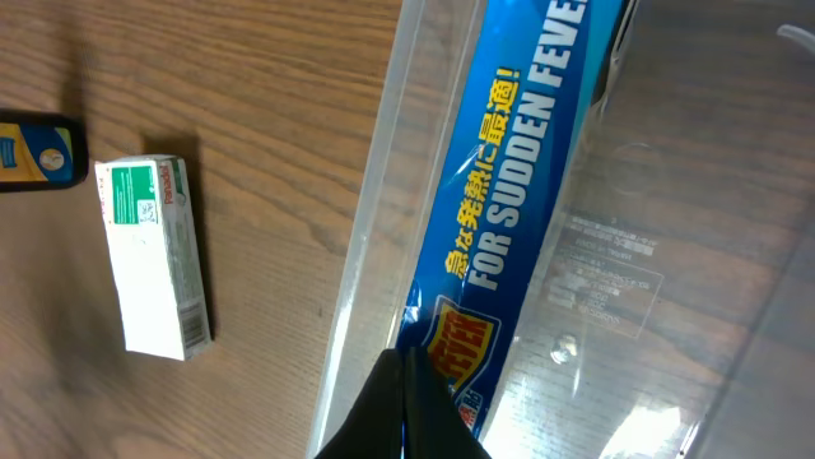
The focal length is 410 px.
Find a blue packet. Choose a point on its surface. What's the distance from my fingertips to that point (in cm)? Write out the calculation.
Where the fingertips would meet: at (402, 379), depth ≈ 9.5 cm
Blue packet: at (544, 42), depth ≈ 8.1 cm
Forward = object depth - fingertip depth = 8.1 - 9.5 = -1.4 cm
Right of the fingertips ≈ 2.8 cm
Down from the fingertips ≈ -7.2 cm
Distance = √(forward² + right² + down²) = √((-1.4)² + 2.8² + (-7.2)²) = 7.9 cm
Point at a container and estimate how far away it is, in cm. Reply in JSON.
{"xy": [660, 369], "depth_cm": 17.0}
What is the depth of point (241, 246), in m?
0.248
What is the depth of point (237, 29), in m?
0.226
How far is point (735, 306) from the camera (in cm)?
15.7
